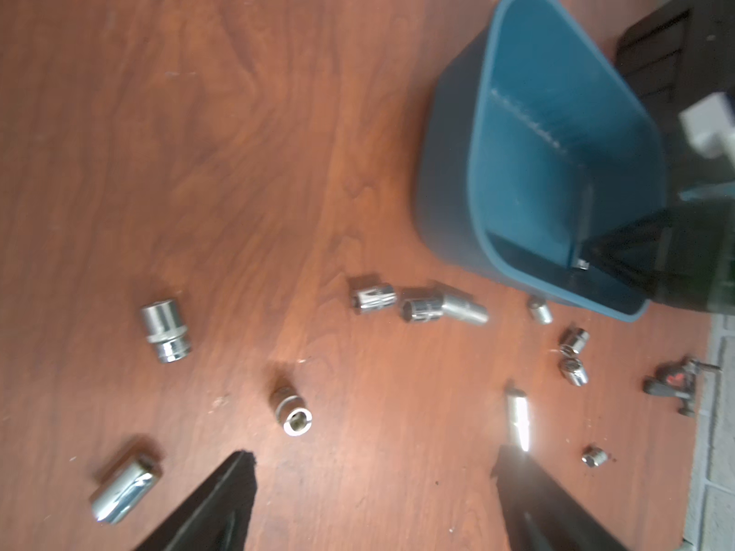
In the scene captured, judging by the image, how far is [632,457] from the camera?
40.3cm

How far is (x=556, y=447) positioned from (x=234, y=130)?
15.40 inches

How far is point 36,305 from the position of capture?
13.3 centimetres

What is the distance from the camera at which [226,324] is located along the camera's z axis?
167 millimetres

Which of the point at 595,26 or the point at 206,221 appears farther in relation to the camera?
the point at 595,26

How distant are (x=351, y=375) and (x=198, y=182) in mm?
136

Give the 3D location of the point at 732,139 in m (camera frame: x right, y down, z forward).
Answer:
(0.243, -0.085, 0.195)

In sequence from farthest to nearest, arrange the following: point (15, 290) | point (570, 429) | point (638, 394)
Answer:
point (638, 394) → point (570, 429) → point (15, 290)

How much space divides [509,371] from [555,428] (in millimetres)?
102

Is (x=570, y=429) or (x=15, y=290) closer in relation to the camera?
(x=15, y=290)

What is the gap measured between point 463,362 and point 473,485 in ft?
0.33

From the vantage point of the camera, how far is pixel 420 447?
230mm

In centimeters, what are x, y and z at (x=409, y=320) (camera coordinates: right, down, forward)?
(3.0, 2.9, 21.0)

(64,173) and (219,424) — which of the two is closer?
(64,173)

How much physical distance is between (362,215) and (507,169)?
0.15 metres

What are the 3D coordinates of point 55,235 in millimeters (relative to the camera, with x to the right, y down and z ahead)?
(-131, -16, 136)

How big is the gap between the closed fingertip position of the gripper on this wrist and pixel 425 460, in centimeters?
16.5

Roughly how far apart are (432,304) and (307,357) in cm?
9.0

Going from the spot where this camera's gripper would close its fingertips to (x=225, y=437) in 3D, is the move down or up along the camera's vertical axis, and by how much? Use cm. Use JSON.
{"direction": "down", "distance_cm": 2.9}

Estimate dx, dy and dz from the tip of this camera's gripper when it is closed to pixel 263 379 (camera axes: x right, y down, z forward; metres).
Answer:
(-0.062, 0.004, 0.081)

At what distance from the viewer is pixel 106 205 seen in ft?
0.47

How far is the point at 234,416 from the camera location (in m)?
0.17

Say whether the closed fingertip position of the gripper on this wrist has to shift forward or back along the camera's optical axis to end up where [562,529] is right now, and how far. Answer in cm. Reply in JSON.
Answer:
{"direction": "back", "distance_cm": 3.4}

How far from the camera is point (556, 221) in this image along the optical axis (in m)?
0.30

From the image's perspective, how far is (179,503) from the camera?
0.16m

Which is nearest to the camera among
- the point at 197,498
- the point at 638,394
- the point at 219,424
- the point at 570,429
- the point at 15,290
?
the point at 197,498

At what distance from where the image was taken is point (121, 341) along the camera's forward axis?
0.481ft
